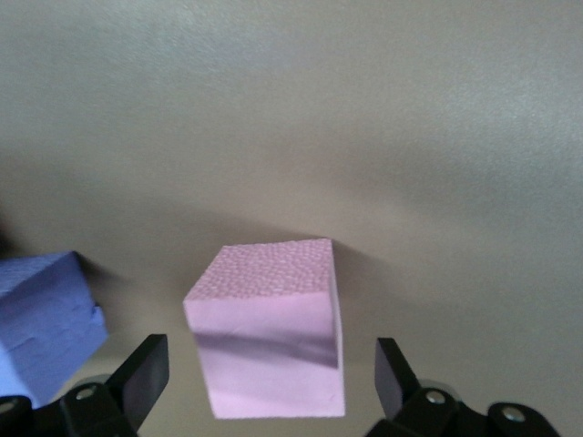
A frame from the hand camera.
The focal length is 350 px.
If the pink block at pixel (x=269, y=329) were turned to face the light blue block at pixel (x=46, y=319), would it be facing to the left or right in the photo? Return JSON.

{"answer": "left"}

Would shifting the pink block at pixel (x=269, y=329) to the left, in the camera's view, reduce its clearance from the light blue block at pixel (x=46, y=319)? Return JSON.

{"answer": "yes"}

